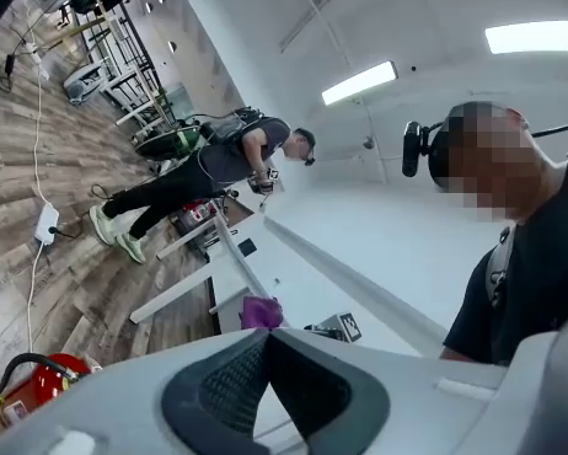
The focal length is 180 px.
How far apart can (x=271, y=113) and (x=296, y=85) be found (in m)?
0.81

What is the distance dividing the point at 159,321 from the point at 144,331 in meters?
0.19

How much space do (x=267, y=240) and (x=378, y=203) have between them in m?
1.66

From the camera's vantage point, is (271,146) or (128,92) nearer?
(271,146)

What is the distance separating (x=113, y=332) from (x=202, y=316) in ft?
3.80

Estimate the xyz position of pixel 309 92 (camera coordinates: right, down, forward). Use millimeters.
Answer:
(496, -2462, 3034)

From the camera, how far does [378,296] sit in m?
1.33

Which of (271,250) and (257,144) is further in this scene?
(271,250)

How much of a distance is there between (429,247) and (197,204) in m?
3.42

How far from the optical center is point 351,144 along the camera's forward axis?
2.88 m

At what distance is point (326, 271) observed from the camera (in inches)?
72.70

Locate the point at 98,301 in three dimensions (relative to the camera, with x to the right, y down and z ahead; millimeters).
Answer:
(-880, 349, 605)

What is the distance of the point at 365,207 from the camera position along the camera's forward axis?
231.1 cm

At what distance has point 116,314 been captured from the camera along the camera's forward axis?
67.3cm

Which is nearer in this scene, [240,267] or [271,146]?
[240,267]

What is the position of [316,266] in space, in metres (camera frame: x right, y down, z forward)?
(0.353, 0.413, 1.966)

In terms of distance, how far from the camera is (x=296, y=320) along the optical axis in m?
1.48

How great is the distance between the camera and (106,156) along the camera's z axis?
1.38m

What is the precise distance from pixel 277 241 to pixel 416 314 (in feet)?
6.55

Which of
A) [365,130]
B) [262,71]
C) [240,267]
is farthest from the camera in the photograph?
[262,71]

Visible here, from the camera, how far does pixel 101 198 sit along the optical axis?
103.7 centimetres

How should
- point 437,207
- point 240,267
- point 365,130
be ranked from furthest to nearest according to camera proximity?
point 365,130, point 437,207, point 240,267

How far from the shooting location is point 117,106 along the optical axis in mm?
2435
